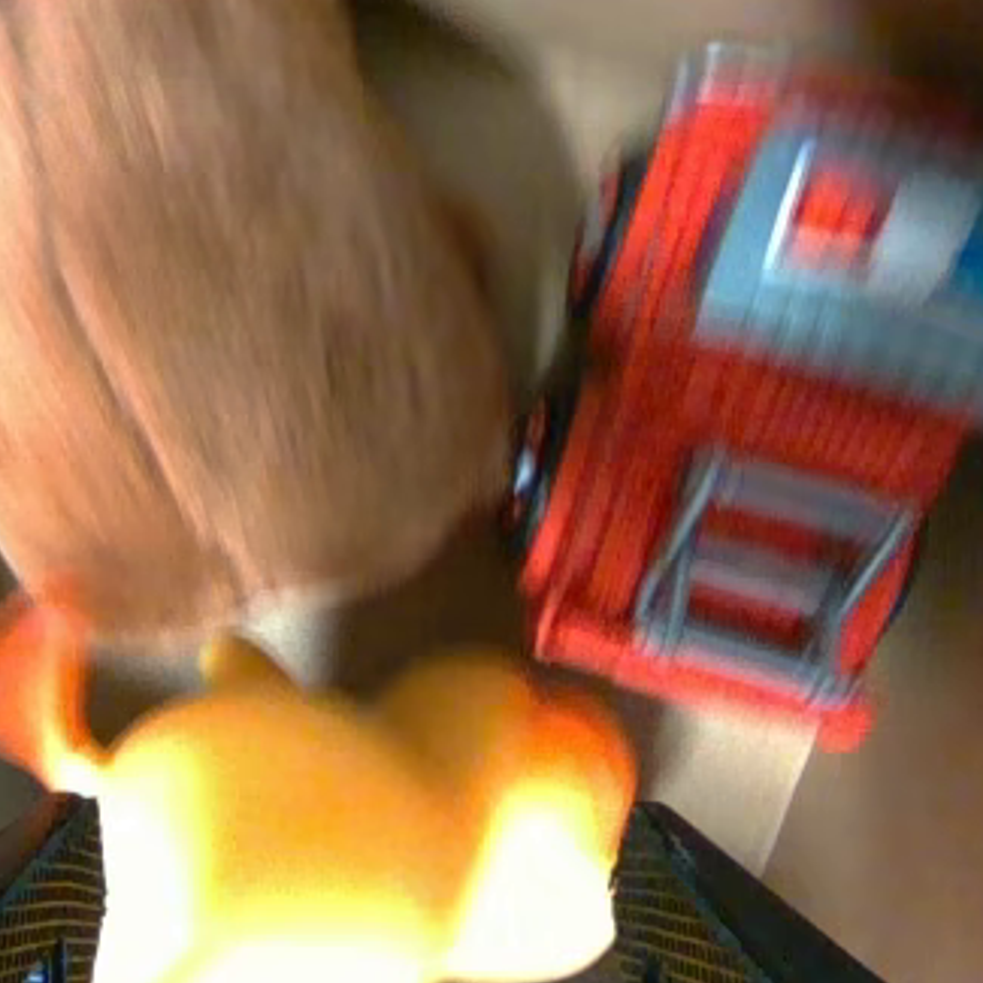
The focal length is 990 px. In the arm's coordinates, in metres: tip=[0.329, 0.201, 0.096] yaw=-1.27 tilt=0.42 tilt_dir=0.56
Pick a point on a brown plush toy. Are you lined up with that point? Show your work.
Brown plush toy: at (219, 370)
Spot straight below the gripper: (362, 830)
Error right in the picture ≈ -0.019 m
Error up in the picture ≈ 0.053 m
Picture right, in the arm's axes = (cos(yaw), sin(yaw)) = (cos(-1.27), sin(-1.27)) = (0.296, -0.955)
Picture up, in the arm's axes = (-sin(yaw), cos(yaw)) = (0.955, 0.296)
Move = error right * picture right + error up * picture up = -0.019 * (0.296, -0.955) + 0.053 * (0.955, 0.296) = (0.045, 0.034) m
Target = tip + move = (0.329, 0.201) + (0.045, 0.034) = (0.374, 0.235) m
Length of the move = sqrt(0.045^2 + 0.034^2) = 0.056 m
Lined up (within 0.02 m)? 0.056 >= 0.02, so no
